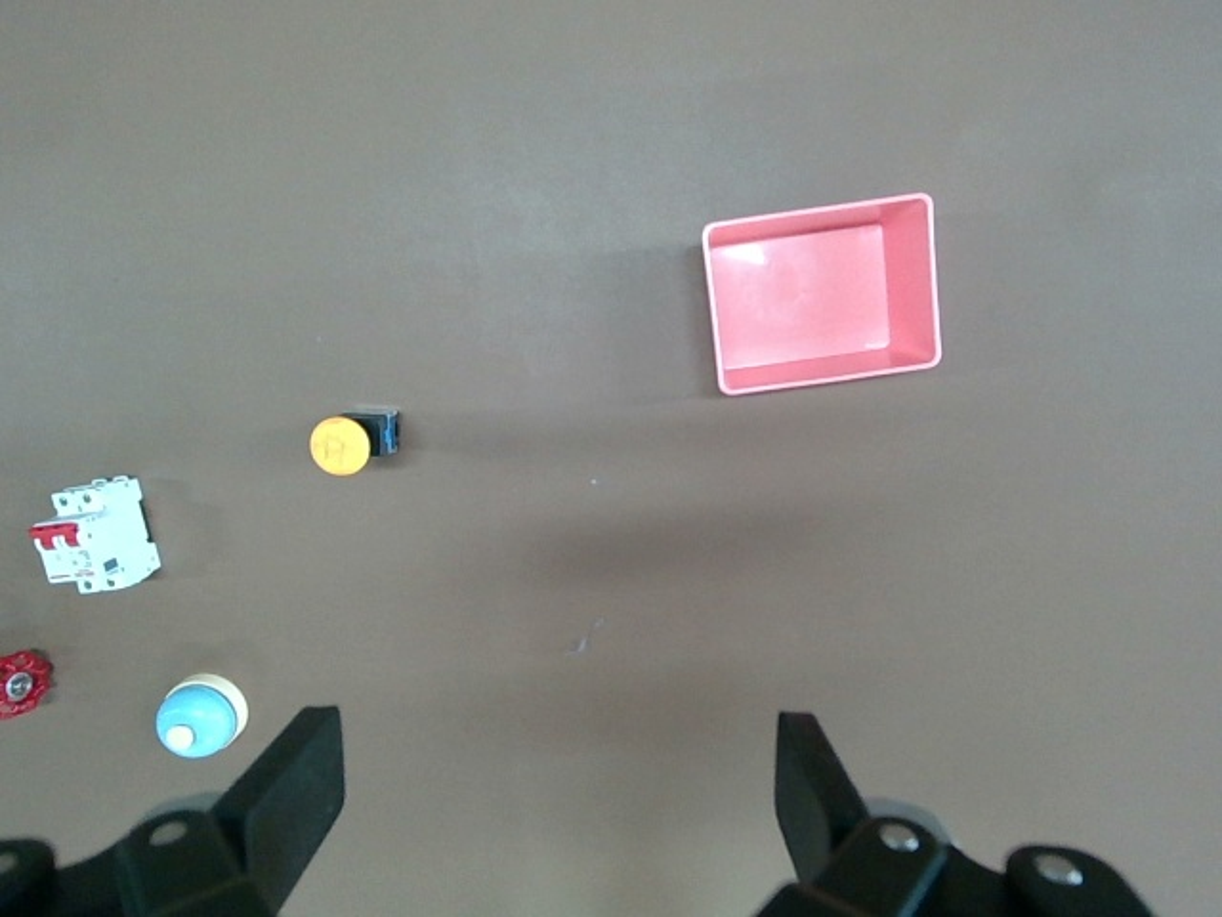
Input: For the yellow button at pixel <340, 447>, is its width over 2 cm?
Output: yes
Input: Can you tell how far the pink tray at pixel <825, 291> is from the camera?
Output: approximately 53.4 cm
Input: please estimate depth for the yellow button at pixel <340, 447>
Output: approximately 48.0 cm
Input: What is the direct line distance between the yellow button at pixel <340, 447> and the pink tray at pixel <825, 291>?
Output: approximately 35.4 cm
